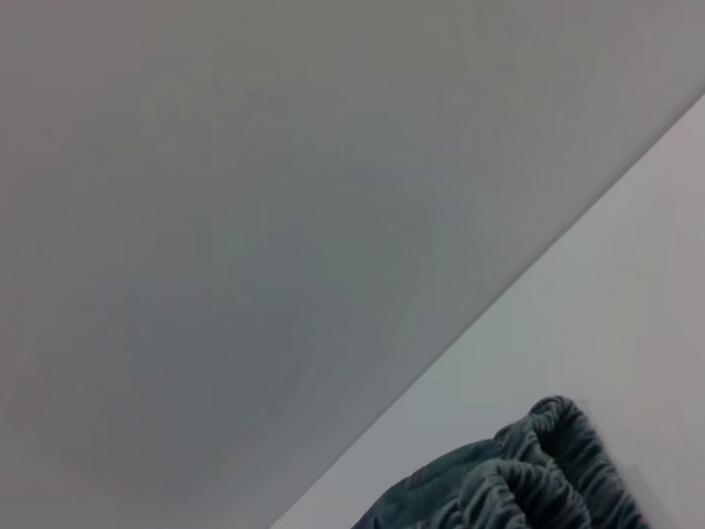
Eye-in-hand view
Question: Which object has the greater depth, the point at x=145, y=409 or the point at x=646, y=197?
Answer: the point at x=145, y=409

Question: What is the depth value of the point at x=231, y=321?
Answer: 39.6cm

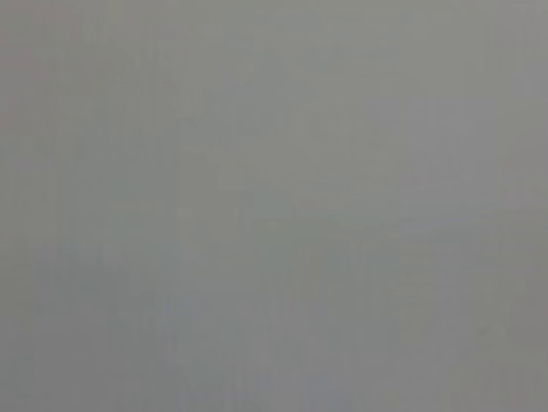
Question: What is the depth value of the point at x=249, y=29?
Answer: 39.6cm

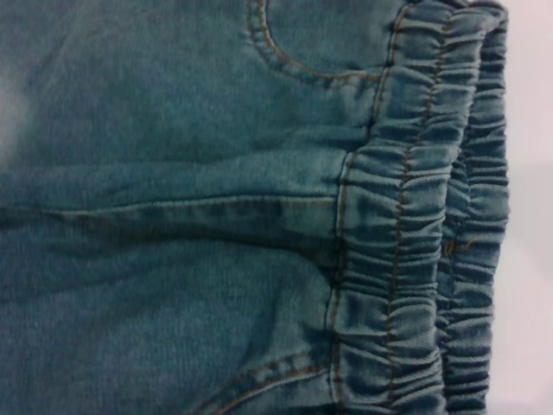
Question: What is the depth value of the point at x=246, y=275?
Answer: 23.8cm

